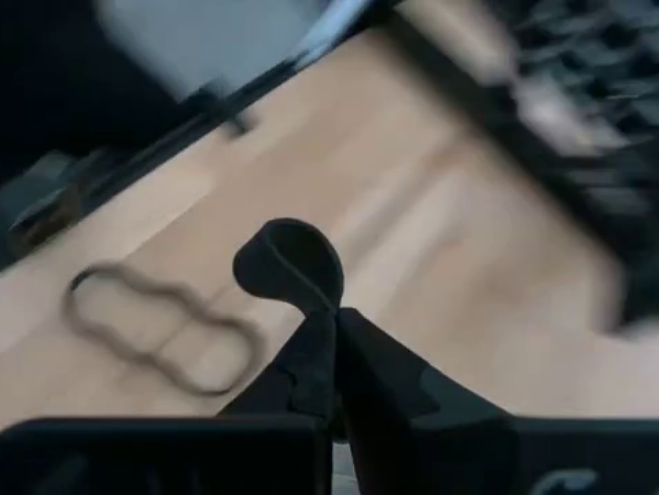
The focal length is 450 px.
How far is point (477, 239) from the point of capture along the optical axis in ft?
1.532

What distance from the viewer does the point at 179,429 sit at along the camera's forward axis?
0.112 ft

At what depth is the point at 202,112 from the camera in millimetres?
399

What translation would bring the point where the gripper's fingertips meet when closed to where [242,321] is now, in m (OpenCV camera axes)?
(-0.068, 0.038, 0.230)

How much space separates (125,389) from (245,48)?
0.347 meters

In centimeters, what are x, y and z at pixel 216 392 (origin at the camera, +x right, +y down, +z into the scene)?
(-8.1, 10.4, 31.2)

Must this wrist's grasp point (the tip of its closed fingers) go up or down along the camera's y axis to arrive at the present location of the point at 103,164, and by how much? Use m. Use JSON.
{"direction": "up", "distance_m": 0.082}

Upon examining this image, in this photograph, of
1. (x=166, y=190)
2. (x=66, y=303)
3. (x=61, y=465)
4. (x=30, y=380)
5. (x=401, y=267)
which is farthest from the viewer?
(x=401, y=267)

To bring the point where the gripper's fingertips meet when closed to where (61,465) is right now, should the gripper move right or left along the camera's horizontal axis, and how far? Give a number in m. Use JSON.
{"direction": "left", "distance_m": 0.022}

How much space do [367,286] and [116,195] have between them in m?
0.222

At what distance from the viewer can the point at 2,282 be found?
28.3 centimetres

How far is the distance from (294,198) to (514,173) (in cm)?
27.7

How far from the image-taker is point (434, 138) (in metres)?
0.502

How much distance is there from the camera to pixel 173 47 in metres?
0.429

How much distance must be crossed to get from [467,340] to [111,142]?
0.355m

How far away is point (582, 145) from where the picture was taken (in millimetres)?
578

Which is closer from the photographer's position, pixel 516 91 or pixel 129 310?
pixel 129 310

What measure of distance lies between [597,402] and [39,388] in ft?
1.568

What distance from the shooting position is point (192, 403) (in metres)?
0.303

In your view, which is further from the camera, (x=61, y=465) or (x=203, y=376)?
(x=203, y=376)

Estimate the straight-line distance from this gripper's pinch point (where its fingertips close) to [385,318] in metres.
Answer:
0.286

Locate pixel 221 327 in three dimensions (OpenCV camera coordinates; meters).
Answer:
(-0.082, 0.061, 0.330)

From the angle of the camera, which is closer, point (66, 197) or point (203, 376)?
point (66, 197)

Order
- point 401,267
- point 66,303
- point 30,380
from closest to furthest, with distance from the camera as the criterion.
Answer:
point 30,380, point 66,303, point 401,267

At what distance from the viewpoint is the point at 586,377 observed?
1.480 ft

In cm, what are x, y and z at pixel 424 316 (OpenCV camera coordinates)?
(8.4, 6.2, 40.6)

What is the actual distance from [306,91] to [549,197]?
30.2 centimetres
